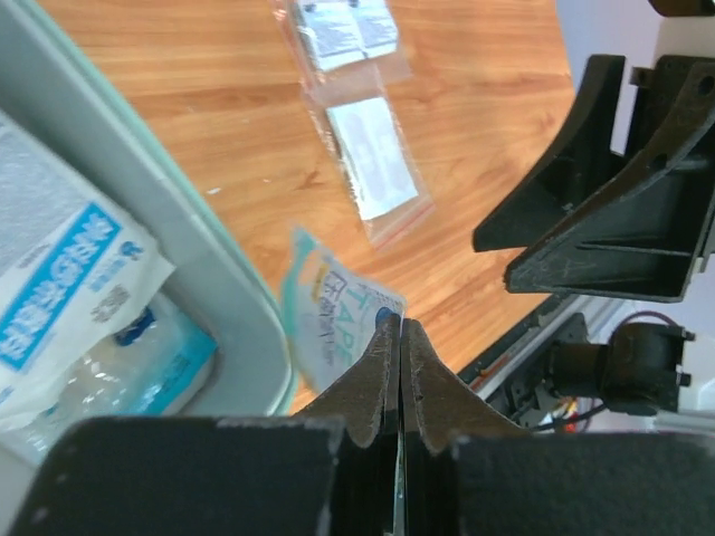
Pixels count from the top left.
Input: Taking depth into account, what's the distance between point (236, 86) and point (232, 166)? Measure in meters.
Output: around 0.054 meters
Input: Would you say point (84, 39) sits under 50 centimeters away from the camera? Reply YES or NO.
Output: YES
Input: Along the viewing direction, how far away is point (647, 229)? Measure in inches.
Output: around 8.1 inches
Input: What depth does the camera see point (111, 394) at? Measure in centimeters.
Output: around 24.3 centimeters
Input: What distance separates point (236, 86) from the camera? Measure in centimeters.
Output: around 32.3 centimeters
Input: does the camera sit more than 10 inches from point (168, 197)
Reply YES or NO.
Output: NO
